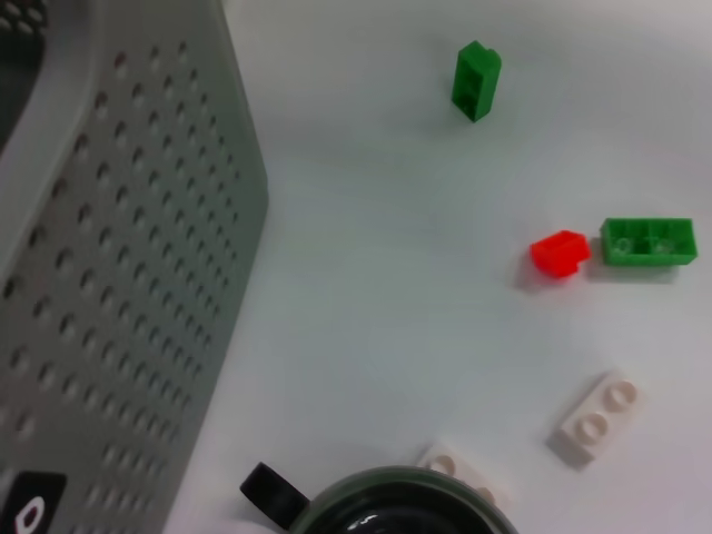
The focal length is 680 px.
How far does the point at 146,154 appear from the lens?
155 mm

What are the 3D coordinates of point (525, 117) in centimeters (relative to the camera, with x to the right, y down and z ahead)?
(7.5, -6.5, 28.8)

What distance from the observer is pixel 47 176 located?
4.34 inches

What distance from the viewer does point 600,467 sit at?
0.23m

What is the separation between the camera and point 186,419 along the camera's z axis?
22.1cm

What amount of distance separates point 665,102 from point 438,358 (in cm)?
14.8

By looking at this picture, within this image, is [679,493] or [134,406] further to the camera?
[679,493]

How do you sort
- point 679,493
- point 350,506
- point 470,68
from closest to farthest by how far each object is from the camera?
point 350,506 < point 679,493 < point 470,68

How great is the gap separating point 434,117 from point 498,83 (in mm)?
32

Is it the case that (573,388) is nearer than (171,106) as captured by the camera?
No

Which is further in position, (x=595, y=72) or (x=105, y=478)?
(x=595, y=72)

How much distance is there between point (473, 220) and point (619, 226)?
54 mm

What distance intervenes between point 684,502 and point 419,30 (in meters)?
0.22

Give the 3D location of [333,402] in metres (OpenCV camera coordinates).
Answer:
(-0.006, 0.048, 0.248)

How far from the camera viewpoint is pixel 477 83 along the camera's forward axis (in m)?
0.27

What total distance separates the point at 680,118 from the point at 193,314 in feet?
0.70

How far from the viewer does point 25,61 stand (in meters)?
0.29

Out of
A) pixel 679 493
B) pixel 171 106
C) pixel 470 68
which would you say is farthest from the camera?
pixel 470 68

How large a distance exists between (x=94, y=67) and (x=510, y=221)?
189 millimetres

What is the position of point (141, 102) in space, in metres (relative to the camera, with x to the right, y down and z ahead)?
(-0.045, -0.037, 0.148)

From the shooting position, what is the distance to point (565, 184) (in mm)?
276

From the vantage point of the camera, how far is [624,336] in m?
0.25

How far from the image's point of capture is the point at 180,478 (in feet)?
0.76
